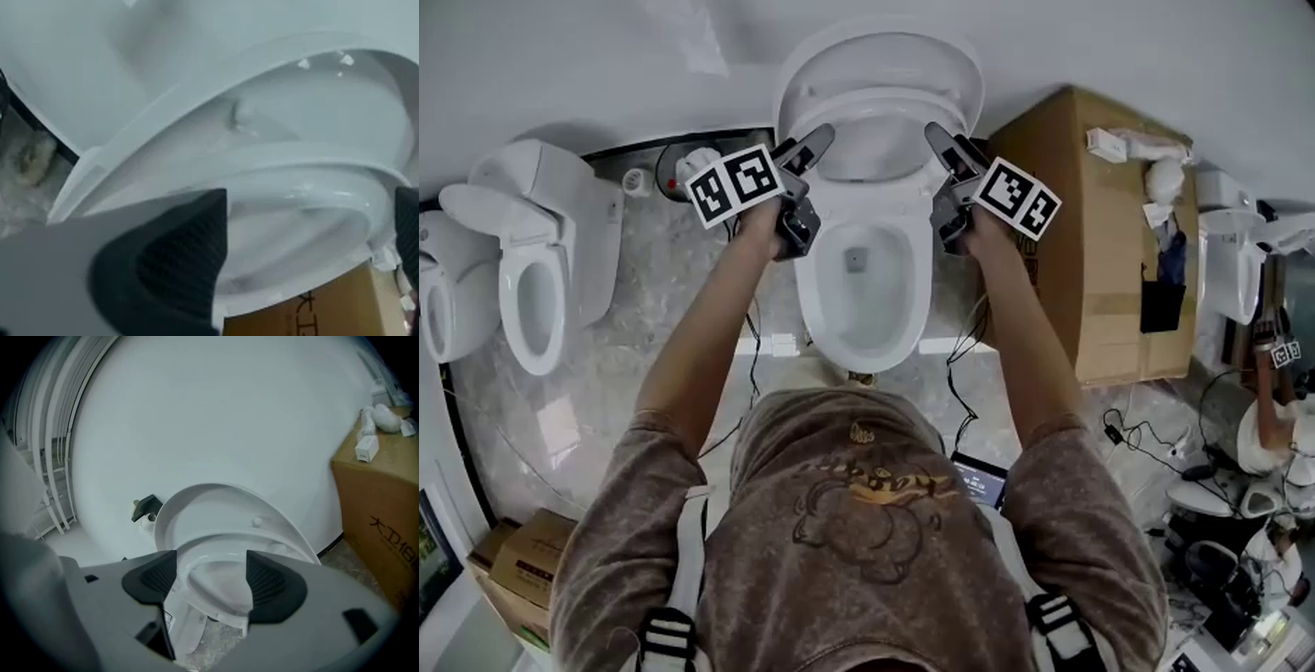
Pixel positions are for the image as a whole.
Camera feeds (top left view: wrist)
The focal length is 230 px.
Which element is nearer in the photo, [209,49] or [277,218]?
[277,218]

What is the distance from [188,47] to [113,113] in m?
0.28

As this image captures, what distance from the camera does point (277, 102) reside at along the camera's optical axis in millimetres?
195

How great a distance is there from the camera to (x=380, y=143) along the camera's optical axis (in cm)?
23.0

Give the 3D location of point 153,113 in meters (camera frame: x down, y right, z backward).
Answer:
(-0.039, -0.045, -0.188)

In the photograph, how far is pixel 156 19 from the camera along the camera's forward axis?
37.7 cm

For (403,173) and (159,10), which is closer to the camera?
(403,173)

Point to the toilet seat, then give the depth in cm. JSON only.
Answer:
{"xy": [297, 218], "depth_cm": 34.5}

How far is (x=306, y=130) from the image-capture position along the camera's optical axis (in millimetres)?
219

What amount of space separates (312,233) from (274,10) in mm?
385

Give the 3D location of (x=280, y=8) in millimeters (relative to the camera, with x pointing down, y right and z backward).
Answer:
(-249, 96, -293)

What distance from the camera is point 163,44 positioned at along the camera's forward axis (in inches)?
16.22

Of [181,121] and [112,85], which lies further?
[112,85]

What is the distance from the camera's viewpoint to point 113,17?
401 mm

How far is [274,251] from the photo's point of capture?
42.2 cm

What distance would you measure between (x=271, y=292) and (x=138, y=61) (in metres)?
0.52

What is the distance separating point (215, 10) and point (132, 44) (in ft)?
0.63

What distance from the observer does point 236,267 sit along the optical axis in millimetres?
465
